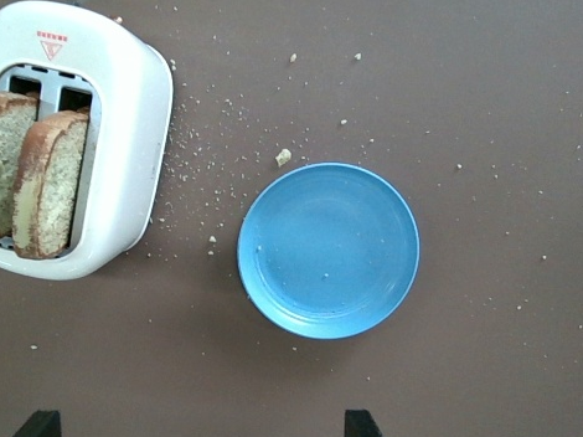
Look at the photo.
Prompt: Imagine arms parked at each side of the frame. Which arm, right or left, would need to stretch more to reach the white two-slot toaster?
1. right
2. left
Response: 1

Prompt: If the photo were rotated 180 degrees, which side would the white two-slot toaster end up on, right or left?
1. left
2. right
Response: 2

